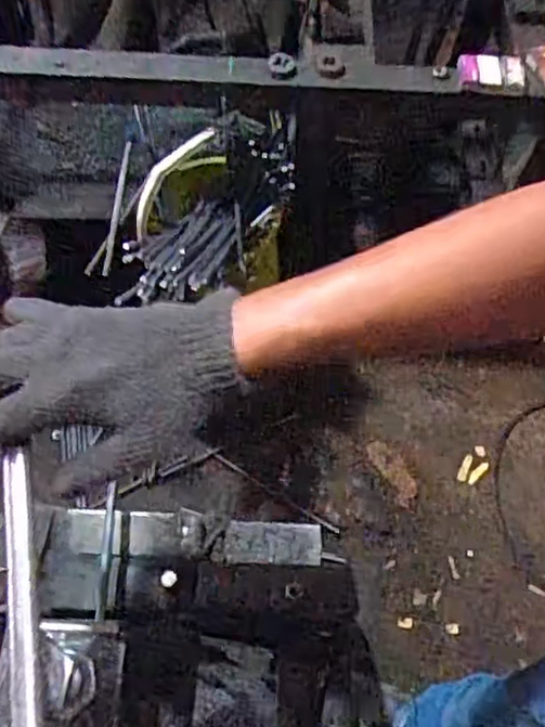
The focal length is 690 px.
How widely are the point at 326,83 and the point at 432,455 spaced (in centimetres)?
78.9

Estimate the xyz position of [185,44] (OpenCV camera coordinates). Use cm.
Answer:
(-16.8, -61.8, 131.8)

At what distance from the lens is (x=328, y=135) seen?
3.442 ft

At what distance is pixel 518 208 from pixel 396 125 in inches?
27.68

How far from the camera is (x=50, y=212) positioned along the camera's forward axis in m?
1.295

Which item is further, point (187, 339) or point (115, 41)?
point (115, 41)

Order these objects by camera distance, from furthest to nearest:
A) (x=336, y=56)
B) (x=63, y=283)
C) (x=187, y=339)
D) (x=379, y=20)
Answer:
(x=63, y=283) > (x=379, y=20) > (x=336, y=56) > (x=187, y=339)

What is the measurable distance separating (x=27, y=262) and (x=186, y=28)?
54.4cm

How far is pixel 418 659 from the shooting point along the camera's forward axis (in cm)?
125.1

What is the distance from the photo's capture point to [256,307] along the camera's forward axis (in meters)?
0.412

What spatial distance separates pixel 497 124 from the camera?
41.84 inches

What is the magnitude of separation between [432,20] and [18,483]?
102.7 centimetres

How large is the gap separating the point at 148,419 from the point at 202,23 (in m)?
1.078

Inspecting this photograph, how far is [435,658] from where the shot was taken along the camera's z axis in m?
1.257

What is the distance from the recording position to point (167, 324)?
41.5cm

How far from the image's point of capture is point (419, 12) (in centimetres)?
109.0

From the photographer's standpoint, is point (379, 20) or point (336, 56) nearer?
point (336, 56)

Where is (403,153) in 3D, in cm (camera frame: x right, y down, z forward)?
(20.8, -33.5, 109.6)

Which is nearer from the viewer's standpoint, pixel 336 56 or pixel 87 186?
pixel 336 56

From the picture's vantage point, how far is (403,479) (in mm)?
1384

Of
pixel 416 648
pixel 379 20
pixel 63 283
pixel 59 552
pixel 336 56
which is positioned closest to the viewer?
pixel 59 552

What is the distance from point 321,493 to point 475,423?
38.5cm

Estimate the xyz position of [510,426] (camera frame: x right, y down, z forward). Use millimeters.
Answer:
(497, 131, 1462)
